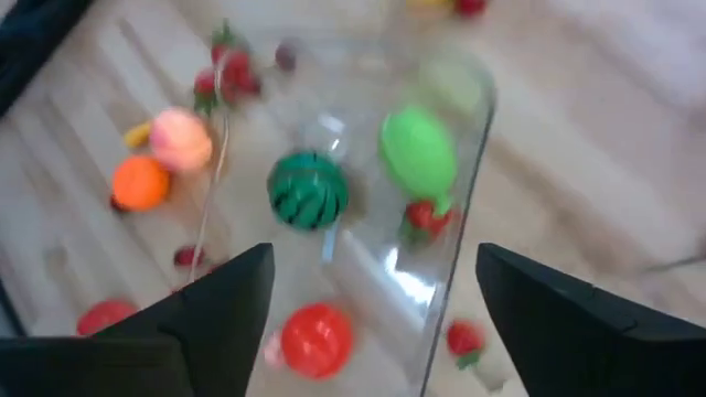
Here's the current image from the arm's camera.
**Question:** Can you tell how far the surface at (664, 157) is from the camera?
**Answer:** 0.241 m, roughly.

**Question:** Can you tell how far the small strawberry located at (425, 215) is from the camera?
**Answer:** 0.251 m, roughly.

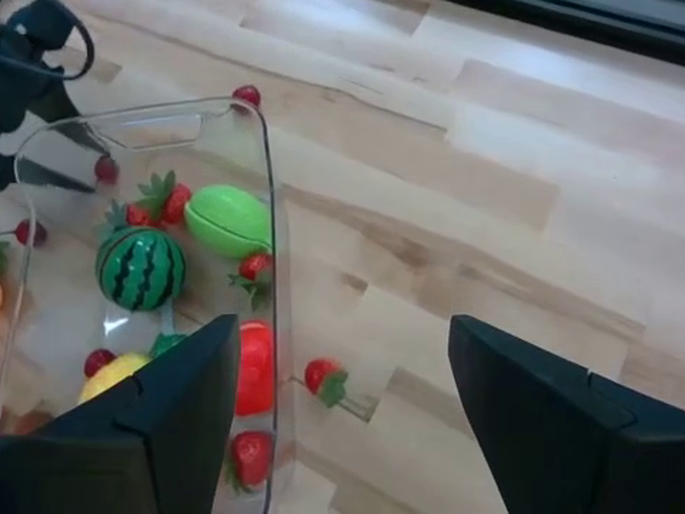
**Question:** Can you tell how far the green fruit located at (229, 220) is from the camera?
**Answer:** 0.326 m, roughly.

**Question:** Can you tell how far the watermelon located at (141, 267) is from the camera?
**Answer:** 0.309 m, roughly.

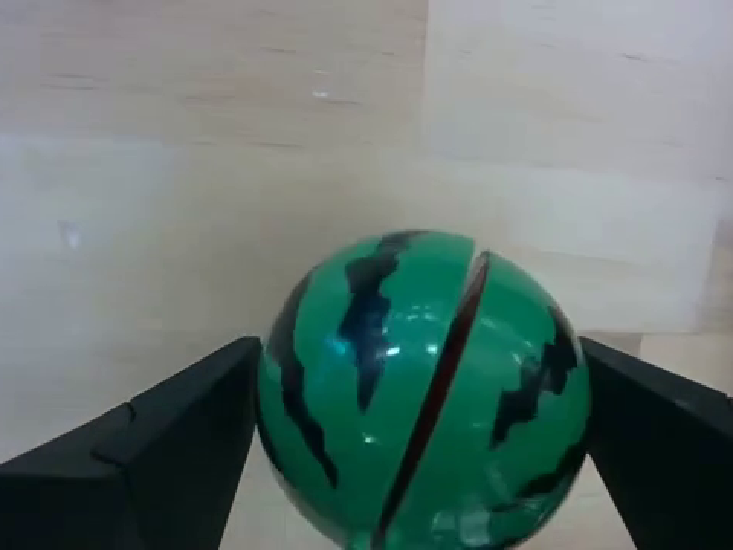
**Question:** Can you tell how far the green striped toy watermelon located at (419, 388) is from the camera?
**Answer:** 0.073 m, roughly.

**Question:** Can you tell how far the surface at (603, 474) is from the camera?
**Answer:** 0.092 m, roughly.

